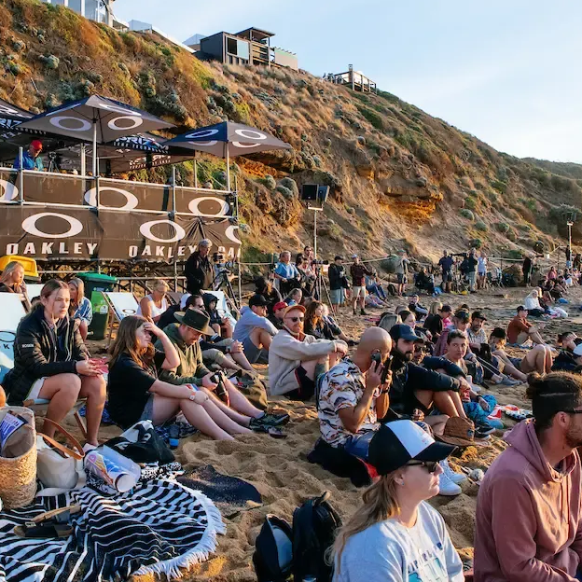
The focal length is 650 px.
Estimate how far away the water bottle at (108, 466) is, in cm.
377.7
